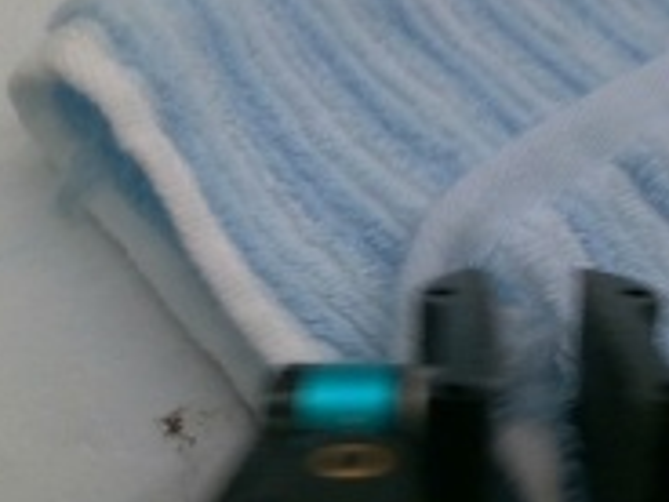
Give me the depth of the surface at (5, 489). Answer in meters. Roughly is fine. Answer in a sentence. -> The surface at (5, 489) sits 0.11 m from the camera.
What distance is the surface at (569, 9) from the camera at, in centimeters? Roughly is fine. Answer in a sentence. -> The distance between the lens and the surface at (569, 9) is 17 cm.
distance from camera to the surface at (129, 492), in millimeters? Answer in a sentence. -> From the viewpoint of this photo, the surface at (129, 492) is 108 mm away.
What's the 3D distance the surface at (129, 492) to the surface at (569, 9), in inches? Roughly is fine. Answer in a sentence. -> The straight-line distance between the surface at (129, 492) and the surface at (569, 9) is 5 in.
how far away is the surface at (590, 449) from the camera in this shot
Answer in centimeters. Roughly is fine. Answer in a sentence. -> The estimated depth of the surface at (590, 449) from the camera is 9 cm.
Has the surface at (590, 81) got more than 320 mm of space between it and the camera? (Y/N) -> N
